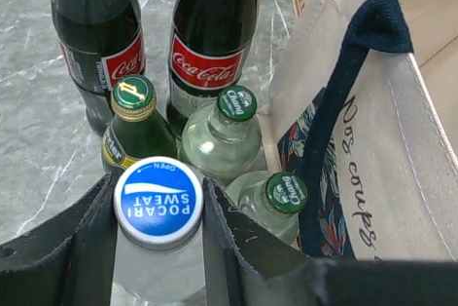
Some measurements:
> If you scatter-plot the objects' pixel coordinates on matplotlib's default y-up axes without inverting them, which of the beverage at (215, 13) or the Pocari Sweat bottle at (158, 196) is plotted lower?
the beverage
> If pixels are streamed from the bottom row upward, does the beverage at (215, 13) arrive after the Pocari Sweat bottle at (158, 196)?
yes
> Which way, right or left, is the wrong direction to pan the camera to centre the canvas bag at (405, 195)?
left
